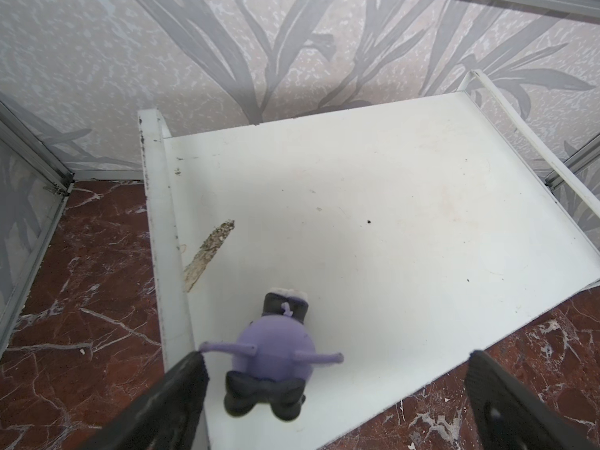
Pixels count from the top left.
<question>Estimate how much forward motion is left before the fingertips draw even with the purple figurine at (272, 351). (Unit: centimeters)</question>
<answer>1.1</answer>
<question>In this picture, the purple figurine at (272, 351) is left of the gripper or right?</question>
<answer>left</answer>
